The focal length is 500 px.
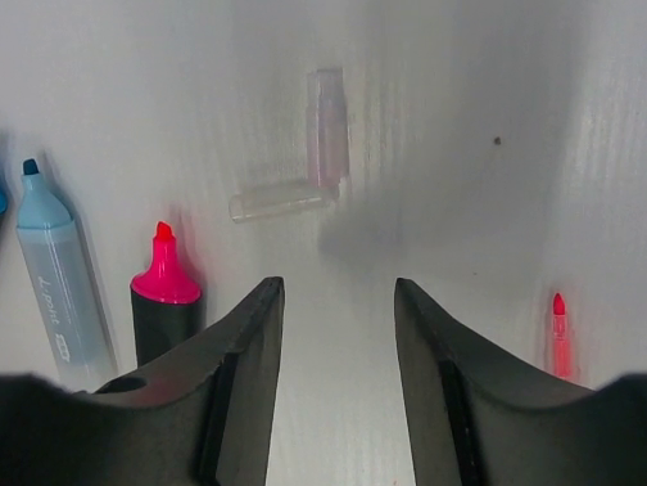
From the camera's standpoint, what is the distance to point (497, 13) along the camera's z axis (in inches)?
4.99

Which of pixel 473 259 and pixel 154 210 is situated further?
pixel 154 210

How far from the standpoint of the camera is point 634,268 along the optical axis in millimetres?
137

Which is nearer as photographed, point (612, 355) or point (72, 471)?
point (72, 471)

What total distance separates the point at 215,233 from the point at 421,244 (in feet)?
0.24

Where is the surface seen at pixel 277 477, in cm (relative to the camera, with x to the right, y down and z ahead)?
(-1.9, 9.9, 21.6)

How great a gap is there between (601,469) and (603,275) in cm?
11.9

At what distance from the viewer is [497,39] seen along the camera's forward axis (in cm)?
12.9

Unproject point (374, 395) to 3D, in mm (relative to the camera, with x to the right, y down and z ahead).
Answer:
(18, 55, 183)

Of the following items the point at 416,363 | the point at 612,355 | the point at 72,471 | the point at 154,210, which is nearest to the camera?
the point at 72,471

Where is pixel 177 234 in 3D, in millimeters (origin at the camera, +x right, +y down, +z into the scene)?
(-53, -3, 187)

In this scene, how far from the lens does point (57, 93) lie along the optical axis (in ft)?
0.60

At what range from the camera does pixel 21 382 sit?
37 millimetres

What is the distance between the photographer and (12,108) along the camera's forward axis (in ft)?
0.63

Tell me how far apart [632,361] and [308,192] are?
0.366 feet

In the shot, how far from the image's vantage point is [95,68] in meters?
0.17

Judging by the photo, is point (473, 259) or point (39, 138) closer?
point (473, 259)

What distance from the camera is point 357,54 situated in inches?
5.60

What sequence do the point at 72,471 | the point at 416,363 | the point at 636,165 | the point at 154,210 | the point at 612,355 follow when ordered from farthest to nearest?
the point at 154,210
the point at 612,355
the point at 636,165
the point at 416,363
the point at 72,471

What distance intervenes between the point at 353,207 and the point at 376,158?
0.02 m

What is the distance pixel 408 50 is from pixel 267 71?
44mm

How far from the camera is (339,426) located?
0.19 metres

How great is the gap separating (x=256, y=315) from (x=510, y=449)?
0.233 ft
